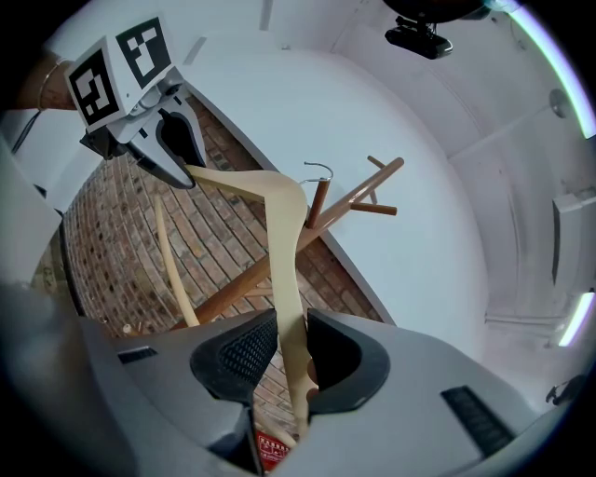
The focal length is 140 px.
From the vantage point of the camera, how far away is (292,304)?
0.10 m

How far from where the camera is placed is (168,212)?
45.7 cm

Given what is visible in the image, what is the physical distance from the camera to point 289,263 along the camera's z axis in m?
0.12

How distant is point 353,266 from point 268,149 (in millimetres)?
521

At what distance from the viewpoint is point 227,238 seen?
507mm

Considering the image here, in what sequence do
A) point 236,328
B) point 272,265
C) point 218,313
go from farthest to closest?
point 218,313 → point 272,265 → point 236,328

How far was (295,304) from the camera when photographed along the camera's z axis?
0.341 feet

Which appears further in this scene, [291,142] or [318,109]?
[318,109]

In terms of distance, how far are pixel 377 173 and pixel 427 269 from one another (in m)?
0.61

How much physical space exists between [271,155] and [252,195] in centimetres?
40.7

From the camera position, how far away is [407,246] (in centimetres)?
54.0

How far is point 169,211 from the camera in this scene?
0.46 metres

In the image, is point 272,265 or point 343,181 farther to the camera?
point 343,181

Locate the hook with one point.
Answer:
[331,171]

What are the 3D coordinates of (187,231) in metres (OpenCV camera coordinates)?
(-0.437, -0.027, 0.470)

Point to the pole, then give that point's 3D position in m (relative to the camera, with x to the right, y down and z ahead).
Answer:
[320,199], at (0.036, -0.062, 0.220)

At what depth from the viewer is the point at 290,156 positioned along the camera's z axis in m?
0.47

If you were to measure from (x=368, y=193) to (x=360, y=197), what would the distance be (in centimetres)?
3.0

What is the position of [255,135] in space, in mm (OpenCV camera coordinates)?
(-164, -392, 454)
